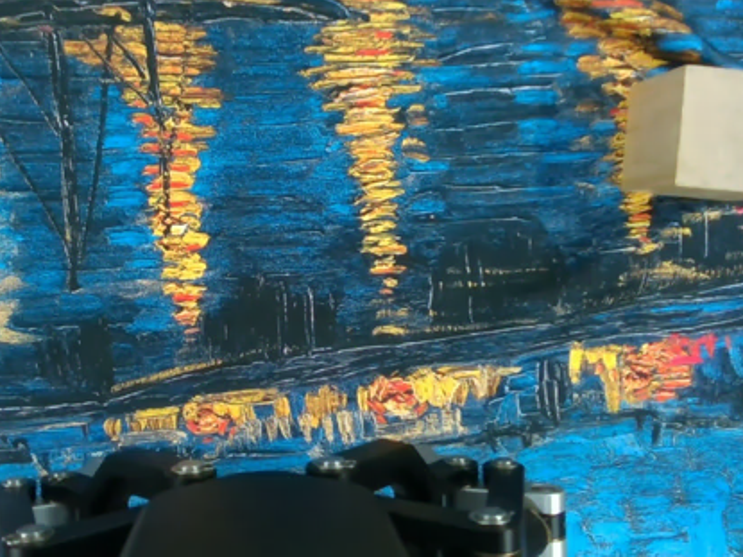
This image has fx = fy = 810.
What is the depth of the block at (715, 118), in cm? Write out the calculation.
Real span ≈ 6.2 cm
Opposite edges: (708, 197), (720, 69)
Span in pixels = √((720 − 708)² + (197 − 69)²) = 129 px
Distance = focal length × real span ÷ span in pixels = 810 × 6.2 ÷ 129 = 38.9 cm
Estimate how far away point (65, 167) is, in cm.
44.7
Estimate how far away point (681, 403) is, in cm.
45.4
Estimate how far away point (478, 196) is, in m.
0.451
